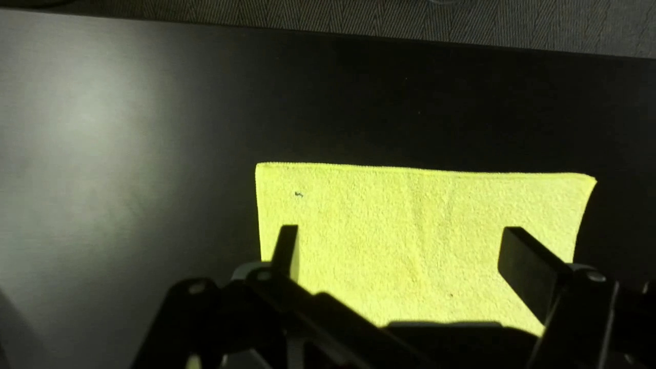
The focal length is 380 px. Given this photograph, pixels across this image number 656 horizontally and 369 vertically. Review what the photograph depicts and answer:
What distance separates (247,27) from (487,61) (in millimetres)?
236

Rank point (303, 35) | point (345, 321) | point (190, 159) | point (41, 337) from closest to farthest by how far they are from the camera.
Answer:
point (345, 321) → point (303, 35) → point (190, 159) → point (41, 337)

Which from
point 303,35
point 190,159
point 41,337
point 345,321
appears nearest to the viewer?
point 345,321

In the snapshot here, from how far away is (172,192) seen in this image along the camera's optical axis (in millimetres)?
413

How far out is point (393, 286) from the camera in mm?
444

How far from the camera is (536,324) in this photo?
0.459 meters

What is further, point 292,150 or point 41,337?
point 41,337

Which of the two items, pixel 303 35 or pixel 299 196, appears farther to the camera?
pixel 299 196

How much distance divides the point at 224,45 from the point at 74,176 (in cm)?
21.9

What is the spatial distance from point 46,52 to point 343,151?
308 millimetres

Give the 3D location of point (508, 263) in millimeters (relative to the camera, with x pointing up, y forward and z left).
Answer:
(-32, 155, -73)

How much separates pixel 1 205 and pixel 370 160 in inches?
16.23

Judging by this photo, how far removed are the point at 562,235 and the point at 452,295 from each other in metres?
0.140

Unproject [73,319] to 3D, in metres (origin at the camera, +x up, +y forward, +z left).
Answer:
(-0.164, 0.466, 0.318)

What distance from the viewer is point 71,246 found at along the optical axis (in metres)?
0.435

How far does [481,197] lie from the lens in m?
0.410

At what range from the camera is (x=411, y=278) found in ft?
1.446

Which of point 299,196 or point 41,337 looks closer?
point 299,196

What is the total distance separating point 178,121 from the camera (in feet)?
1.275

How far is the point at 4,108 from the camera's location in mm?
385

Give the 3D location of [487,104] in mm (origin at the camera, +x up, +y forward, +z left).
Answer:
(83, 381, -159)

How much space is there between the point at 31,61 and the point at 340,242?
36.3 centimetres

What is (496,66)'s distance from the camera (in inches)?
14.55
